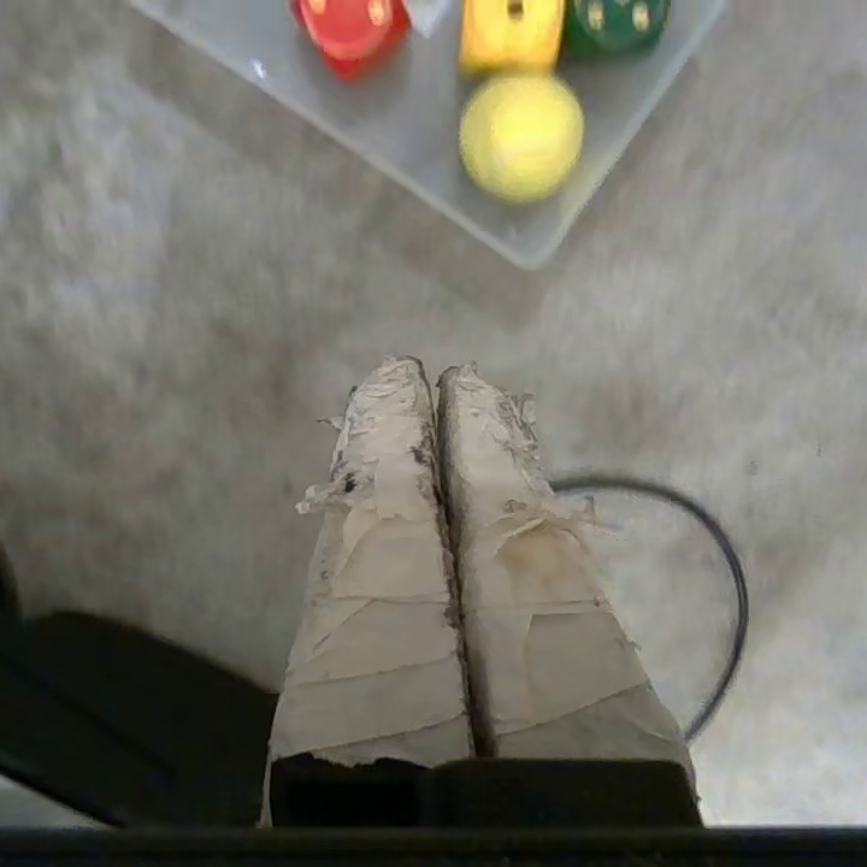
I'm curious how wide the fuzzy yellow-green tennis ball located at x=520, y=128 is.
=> Edge to edge, the fuzzy yellow-green tennis ball located at x=520, y=128 spans 2.4 inches.
